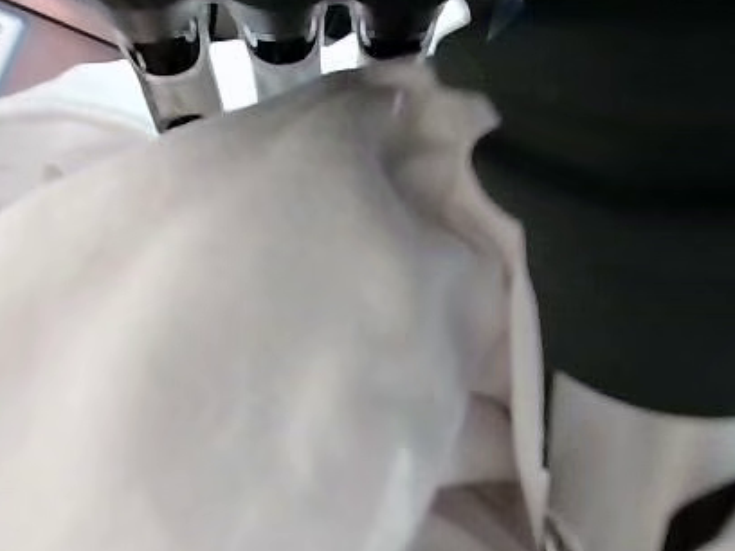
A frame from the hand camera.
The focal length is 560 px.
i need the depth for the surface at (487, 87)
1) 1.5 inches
2) 7.8 inches
3) 4.5 inches
4) 2.6 inches
Answer:
4
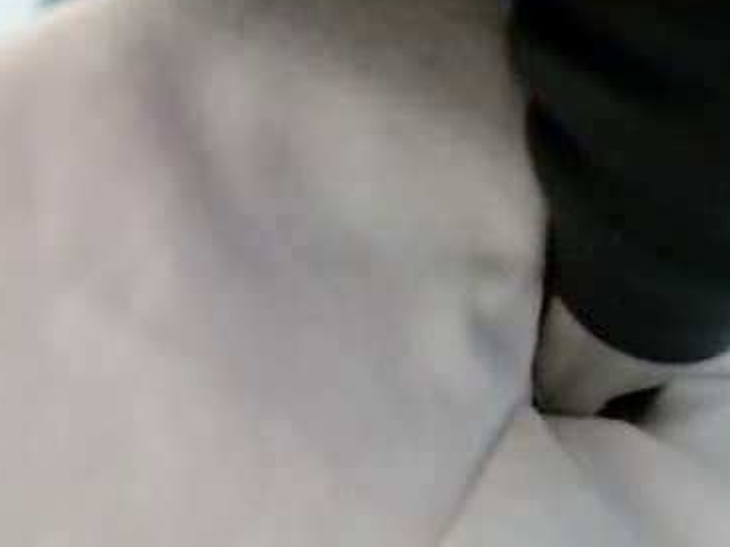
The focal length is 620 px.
i need the depth for the surface at (417, 393)
1) 3.3 inches
2) 8.8 inches
3) 5.4 inches
Answer:
1
